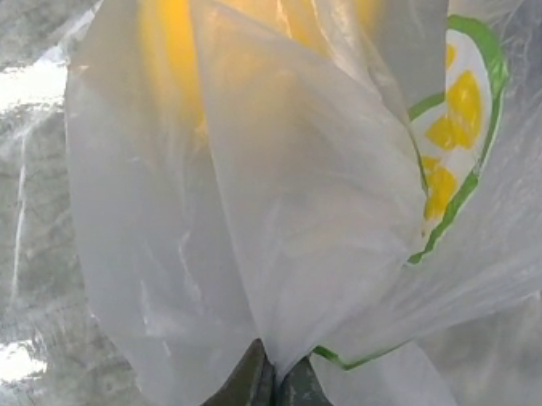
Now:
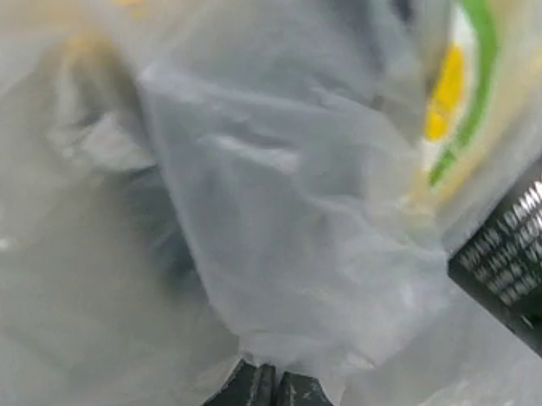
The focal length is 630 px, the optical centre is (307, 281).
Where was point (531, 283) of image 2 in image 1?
moved
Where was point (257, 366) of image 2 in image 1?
on the gripper
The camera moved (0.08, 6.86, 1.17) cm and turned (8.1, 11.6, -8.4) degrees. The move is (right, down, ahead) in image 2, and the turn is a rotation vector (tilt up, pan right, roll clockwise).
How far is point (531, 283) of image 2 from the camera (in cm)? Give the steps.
Match in image 1: it moved, so can't triangulate
Depth by eye: about 14.8 cm
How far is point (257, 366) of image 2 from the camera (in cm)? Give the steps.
Match in image 1: it moves with the camera, so can't triangulate
Depth by eye: about 12.9 cm
